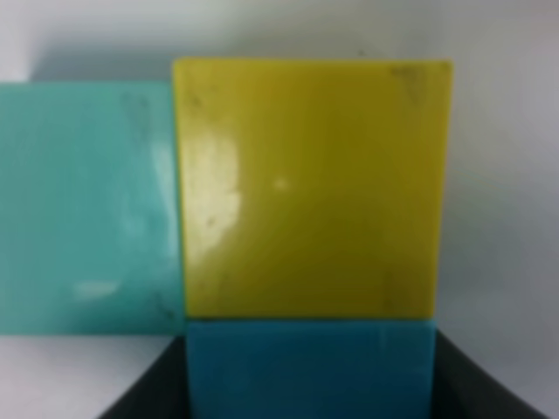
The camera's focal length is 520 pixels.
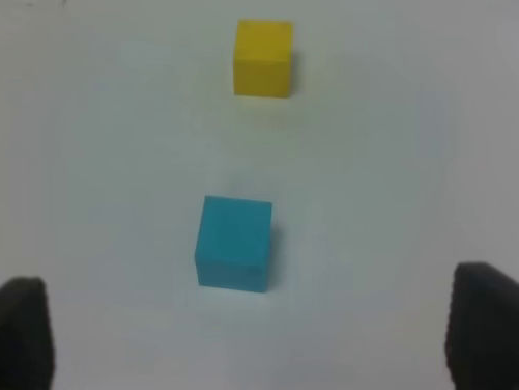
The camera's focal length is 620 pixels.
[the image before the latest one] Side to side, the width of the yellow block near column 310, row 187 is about 3.9 cm.
